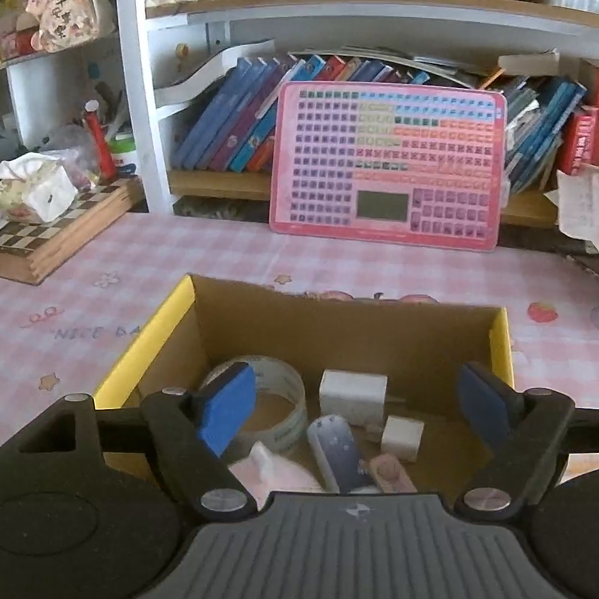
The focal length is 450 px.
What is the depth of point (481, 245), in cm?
58.2
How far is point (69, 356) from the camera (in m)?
0.407
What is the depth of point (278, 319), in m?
0.332
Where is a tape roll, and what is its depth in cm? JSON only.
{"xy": [284, 390], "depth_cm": 36.6}
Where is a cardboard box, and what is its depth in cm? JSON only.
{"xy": [345, 332], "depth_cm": 32.6}
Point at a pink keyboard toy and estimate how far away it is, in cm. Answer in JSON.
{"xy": [388, 171], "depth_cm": 59.0}
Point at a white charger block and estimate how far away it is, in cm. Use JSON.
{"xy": [353, 392], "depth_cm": 32.7}
